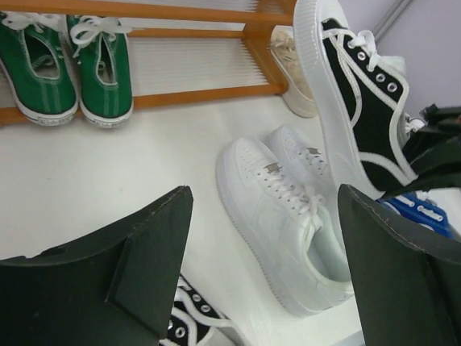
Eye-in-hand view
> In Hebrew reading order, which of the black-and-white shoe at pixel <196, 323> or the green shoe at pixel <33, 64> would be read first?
The black-and-white shoe
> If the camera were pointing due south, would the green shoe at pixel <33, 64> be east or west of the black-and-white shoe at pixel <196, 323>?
East
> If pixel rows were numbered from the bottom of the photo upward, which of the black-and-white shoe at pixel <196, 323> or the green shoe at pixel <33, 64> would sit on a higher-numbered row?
The green shoe
